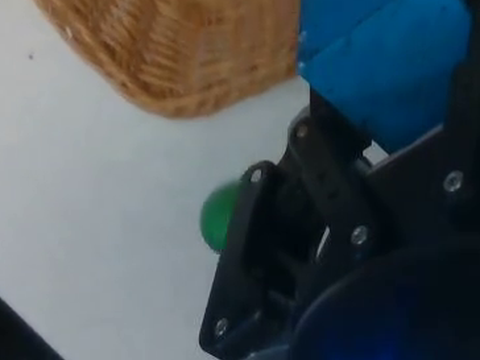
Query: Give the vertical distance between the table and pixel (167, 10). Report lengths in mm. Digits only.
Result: 18
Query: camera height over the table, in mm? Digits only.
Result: 377
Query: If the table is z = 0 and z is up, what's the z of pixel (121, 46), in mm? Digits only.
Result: 50
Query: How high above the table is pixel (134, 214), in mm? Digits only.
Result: 0
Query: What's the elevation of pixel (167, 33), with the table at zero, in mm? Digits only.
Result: 27
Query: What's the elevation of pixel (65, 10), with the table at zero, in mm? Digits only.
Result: 61
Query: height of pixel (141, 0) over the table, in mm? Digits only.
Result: 24
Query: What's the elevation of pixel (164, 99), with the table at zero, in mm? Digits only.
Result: 58
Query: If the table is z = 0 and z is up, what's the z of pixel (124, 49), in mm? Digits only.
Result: 50
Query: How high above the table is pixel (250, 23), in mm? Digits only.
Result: 28
